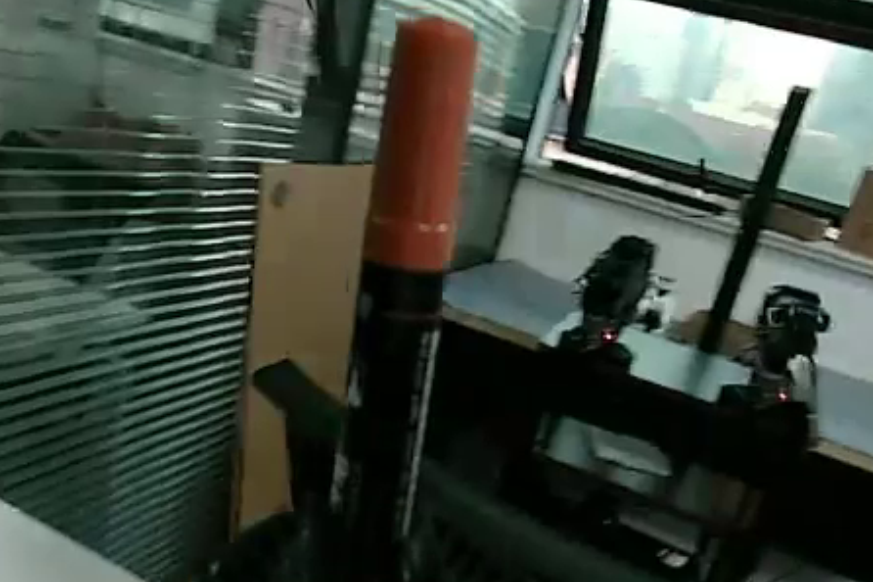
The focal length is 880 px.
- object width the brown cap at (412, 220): 1.1 centimeters.
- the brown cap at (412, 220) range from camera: 11.6 centimeters.
